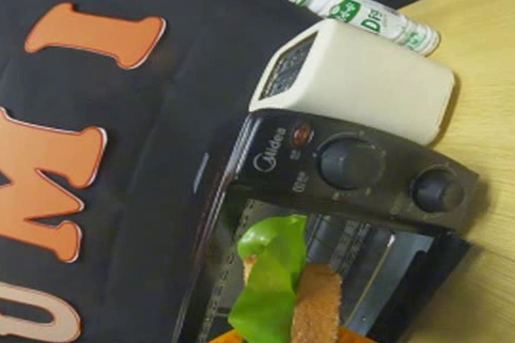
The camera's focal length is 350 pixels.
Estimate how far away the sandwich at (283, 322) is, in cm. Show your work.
Physical size ≈ 3.9 cm
Edge pixels: (228, 318), (338, 326)
Size in the image = √((338 - 228)² + (326 - 318)²) = 110 px
Distance from the camera = focal length · physical size / size in the image = 350 · 3.9 / 110 = 12.4 cm
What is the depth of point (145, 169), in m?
0.69
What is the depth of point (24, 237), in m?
0.64
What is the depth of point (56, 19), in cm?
51.6
